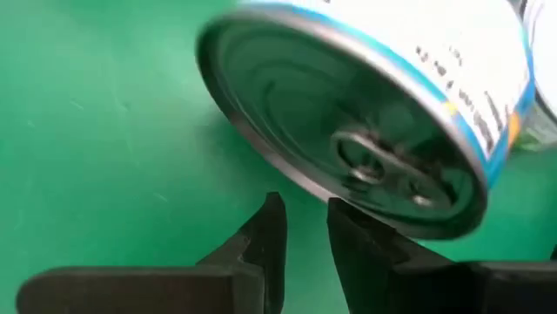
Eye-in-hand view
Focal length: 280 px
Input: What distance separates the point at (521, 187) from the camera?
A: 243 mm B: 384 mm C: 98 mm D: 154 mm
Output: D
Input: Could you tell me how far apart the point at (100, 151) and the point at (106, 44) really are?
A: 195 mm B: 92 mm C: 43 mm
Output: C
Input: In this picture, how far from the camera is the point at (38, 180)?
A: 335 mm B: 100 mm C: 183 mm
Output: B
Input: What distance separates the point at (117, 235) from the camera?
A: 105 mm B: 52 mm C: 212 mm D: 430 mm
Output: A
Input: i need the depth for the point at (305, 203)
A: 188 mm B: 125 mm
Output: B
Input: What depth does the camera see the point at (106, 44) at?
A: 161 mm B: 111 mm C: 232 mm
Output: B
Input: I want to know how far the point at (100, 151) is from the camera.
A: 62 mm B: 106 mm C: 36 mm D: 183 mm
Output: B
